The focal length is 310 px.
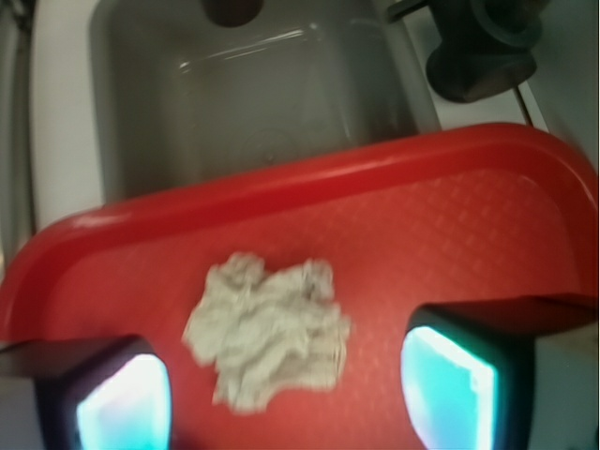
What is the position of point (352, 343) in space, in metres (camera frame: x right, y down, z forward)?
(0.030, 0.051, 0.138)

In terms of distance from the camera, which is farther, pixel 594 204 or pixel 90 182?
pixel 90 182

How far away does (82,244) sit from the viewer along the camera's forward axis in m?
0.148

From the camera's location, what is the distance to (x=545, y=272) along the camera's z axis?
5.46 inches

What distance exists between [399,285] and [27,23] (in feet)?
0.981

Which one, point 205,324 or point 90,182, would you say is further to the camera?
point 90,182

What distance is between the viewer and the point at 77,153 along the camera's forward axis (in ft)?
0.570

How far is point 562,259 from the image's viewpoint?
13.7 centimetres

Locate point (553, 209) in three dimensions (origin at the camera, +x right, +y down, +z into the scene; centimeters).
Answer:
(13.1, -1.0, 14.1)

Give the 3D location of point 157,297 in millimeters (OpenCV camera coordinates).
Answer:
(-61, 33, 147)

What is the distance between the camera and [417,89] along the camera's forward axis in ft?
0.534

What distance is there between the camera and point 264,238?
0.488ft

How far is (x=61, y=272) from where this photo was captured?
0.499 ft

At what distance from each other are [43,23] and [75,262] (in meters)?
0.174

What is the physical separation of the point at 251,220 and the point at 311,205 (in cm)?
3.0

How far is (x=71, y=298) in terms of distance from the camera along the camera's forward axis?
0.150 meters

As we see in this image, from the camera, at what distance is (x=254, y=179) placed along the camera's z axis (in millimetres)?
145

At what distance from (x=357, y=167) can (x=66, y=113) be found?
0.175 metres

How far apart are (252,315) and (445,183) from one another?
10.9 centimetres

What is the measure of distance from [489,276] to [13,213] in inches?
10.05
